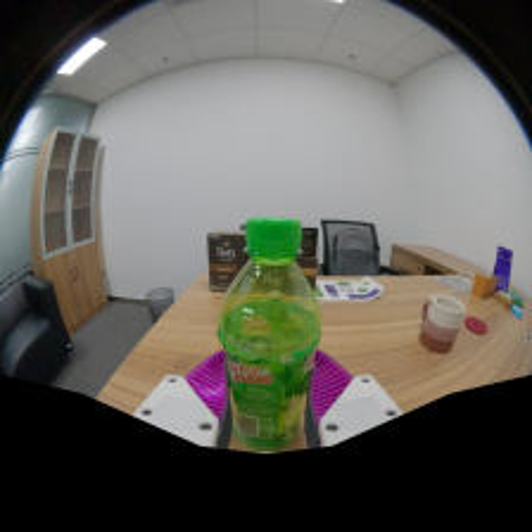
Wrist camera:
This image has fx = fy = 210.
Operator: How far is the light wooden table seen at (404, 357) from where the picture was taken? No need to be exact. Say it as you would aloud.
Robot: Twenty-five centimetres.
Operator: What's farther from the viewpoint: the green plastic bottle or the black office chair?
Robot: The black office chair.
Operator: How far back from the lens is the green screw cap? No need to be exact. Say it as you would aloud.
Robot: Nine centimetres.
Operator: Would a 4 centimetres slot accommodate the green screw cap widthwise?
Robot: Yep.
